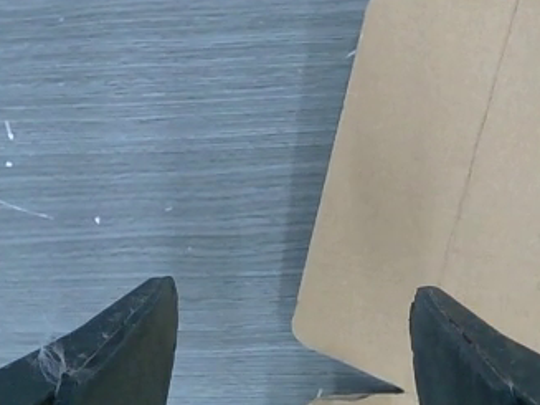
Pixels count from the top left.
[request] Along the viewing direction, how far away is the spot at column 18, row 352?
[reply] Approximately 323 mm.
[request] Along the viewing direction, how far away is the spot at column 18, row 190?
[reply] Approximately 333 mm.
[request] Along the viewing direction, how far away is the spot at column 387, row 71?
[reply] Approximately 279 mm.
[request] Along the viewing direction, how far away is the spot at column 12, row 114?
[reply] Approximately 338 mm.
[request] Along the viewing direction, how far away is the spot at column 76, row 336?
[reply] Approximately 109 mm.
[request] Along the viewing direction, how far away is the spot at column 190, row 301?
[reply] Approximately 315 mm.
